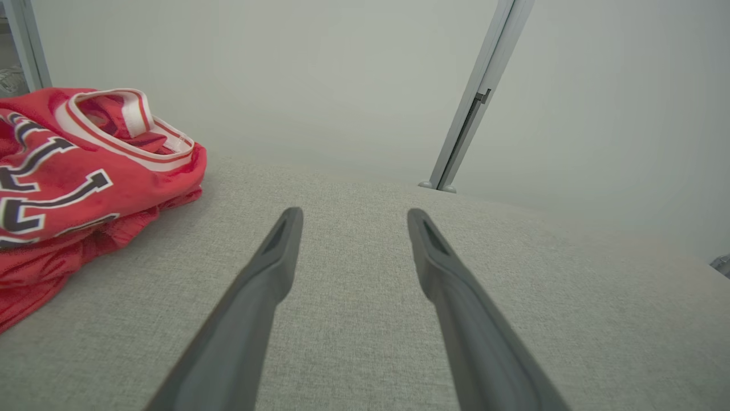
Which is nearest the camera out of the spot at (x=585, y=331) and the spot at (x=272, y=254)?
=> Going with the spot at (x=272, y=254).
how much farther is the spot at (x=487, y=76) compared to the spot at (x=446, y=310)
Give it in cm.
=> It's 56.1 centimeters deeper.
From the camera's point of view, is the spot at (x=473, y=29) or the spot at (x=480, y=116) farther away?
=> The spot at (x=480, y=116) sits farther back.
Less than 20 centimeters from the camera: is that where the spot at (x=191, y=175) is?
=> No
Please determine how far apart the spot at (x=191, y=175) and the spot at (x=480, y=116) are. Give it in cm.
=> Just about 63.8 centimeters.
